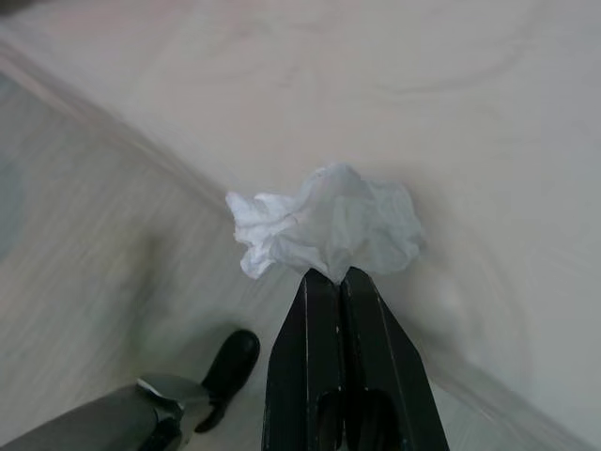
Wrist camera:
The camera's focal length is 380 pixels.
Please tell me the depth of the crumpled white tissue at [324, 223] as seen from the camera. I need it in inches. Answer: 4.0 inches
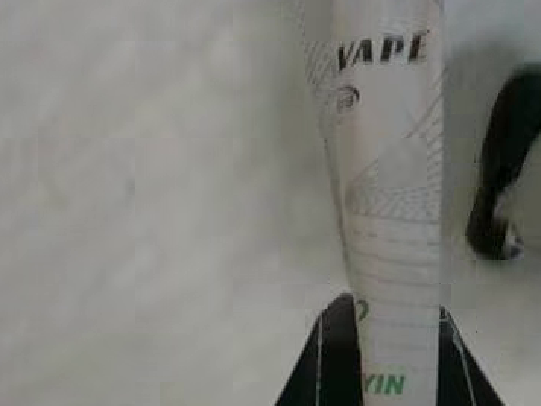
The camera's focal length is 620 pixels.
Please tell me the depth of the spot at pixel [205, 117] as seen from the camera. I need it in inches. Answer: 22.9 inches
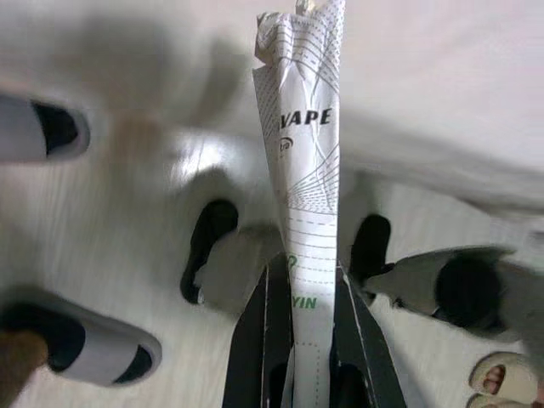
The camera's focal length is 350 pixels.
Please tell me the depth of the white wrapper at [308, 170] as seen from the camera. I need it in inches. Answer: 2.7 inches
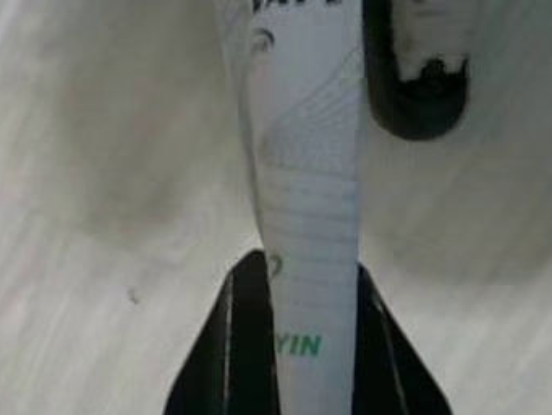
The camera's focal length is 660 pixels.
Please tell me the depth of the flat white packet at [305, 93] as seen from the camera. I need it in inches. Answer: 2.6 inches
